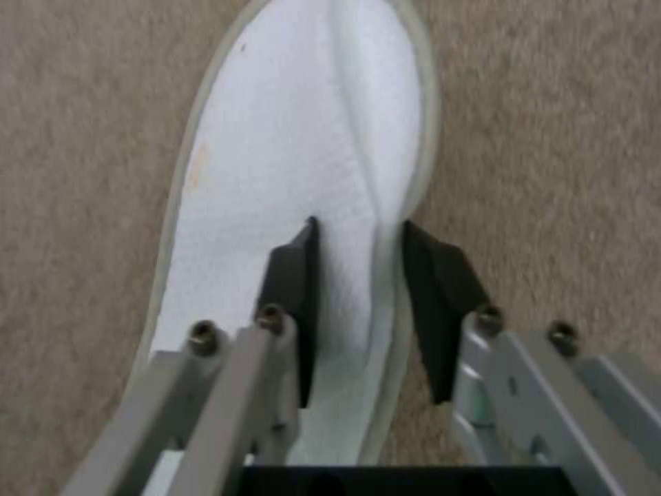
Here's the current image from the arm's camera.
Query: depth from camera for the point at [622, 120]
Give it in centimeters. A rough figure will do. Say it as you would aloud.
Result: Fourteen centimetres
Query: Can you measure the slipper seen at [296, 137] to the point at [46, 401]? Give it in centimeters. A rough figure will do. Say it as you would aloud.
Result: Fourteen centimetres
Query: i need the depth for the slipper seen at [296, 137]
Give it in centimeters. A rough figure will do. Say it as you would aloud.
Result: Fourteen centimetres
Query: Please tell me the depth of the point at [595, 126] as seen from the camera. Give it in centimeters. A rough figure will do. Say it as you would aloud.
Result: Fourteen centimetres
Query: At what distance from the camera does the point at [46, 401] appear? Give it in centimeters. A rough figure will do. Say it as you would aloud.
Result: Fourteen centimetres
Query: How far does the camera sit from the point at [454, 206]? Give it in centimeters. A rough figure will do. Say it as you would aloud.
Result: Fourteen centimetres
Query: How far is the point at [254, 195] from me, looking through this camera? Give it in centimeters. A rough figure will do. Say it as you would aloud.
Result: Fifteen centimetres
